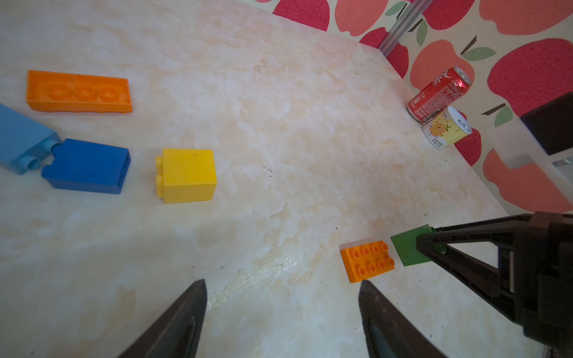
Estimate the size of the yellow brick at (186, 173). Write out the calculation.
Actual size: about 4.3 cm
Edges: (186, 149), (186, 202)
Apparent size = 202 - 149 = 53 px
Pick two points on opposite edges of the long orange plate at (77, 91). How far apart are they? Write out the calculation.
Actual size: about 3.3 cm
Edges: (78, 112), (81, 74)
Apparent size = sqrt((81 - 78)^2 + (112 - 74)^2) = 38 px
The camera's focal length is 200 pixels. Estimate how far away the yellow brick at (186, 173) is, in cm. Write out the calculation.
Depth = focal length * actual size / apparent size = 200 * 4.3 / 53 = 16.2 cm
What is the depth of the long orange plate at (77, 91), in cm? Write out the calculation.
Depth = focal length * actual size / apparent size = 200 * 3.3 / 38 = 17.4 cm
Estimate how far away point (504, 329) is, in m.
0.281
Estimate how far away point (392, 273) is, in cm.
24.2
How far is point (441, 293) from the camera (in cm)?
26.0
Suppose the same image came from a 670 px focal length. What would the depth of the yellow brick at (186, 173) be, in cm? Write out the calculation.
Depth = focal length * actual size / apparent size = 670 * 4.3 / 53 = 54.4 cm
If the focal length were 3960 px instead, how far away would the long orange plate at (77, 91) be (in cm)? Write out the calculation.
Depth = focal length * actual size / apparent size = 3960 * 3.3 / 38 = 343.9 cm
